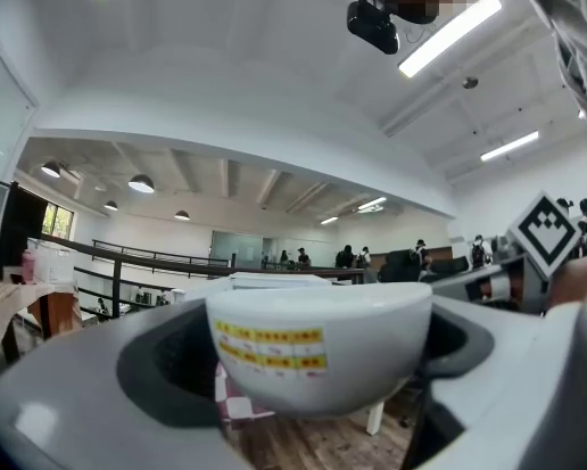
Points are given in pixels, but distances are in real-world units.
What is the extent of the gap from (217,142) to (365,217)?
5.607m

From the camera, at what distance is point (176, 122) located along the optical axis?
4.734ft

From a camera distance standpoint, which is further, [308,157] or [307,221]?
[307,221]

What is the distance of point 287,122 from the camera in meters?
1.908

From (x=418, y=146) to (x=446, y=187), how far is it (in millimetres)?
1510

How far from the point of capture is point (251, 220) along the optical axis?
6.285 meters

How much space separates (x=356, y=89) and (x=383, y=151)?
115.9 cm

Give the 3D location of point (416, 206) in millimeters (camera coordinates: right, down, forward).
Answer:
(2369, -503, 2788)

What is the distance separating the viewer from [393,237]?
200.97 inches

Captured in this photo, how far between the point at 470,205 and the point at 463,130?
2.101 m

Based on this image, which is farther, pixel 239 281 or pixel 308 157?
pixel 308 157

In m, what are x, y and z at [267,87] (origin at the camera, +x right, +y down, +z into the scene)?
(-0.402, -2.009, 1.858)

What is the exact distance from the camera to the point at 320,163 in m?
1.988

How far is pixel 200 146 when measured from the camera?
1.552 meters

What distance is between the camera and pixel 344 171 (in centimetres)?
210.4

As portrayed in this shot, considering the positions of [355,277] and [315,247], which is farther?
[315,247]

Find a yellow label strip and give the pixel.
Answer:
(272, 336)

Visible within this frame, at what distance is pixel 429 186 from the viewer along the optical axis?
2.929 m
